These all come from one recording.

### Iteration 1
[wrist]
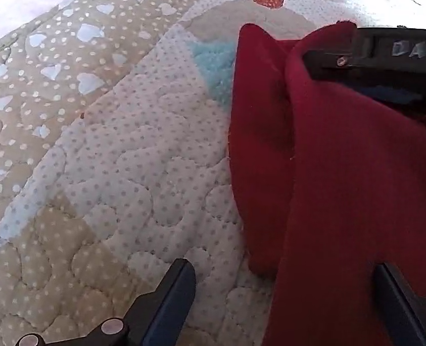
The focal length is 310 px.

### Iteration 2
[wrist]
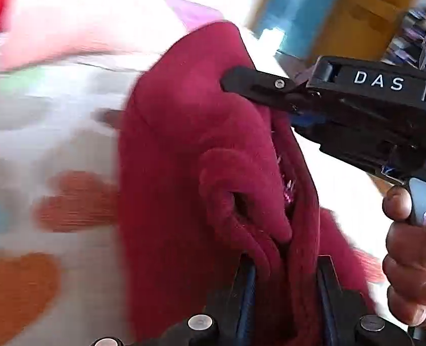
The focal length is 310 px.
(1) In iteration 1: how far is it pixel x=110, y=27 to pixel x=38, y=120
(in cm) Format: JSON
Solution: {"estimate_cm": 8.4}
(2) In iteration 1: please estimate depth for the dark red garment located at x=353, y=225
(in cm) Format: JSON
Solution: {"estimate_cm": 11.3}
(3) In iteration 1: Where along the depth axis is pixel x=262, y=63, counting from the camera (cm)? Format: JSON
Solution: {"estimate_cm": 16.5}
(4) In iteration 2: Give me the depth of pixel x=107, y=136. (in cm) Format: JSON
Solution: {"estimate_cm": 40.4}
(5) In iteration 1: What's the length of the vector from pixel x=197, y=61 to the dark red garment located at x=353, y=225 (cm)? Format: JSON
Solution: {"estimate_cm": 13.4}
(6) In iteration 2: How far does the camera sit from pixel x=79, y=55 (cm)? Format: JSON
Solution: {"estimate_cm": 54.4}
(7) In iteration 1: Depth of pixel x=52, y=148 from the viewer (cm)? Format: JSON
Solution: {"estimate_cm": 13.1}
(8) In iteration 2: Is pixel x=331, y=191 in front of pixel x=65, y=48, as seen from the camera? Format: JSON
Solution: {"estimate": true}
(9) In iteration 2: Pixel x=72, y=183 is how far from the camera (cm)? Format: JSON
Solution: {"estimate_cm": 32.4}
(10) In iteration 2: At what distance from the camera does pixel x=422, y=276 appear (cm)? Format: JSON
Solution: {"estimate_cm": 10.7}
